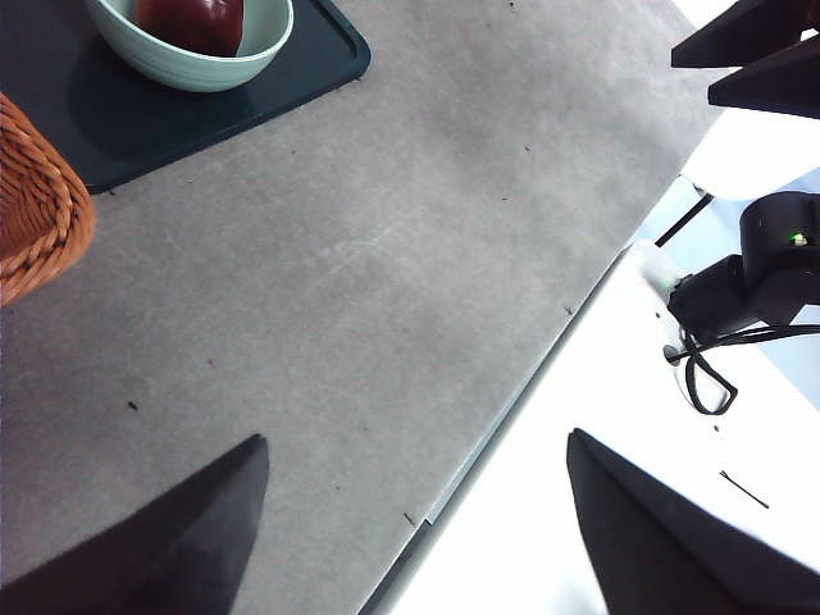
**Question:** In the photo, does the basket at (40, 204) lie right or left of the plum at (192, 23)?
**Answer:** Left

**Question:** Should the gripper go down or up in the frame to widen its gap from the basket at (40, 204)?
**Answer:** Down

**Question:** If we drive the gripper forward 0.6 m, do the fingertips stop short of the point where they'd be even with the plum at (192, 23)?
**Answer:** No

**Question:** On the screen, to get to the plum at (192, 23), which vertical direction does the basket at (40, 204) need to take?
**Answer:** Up

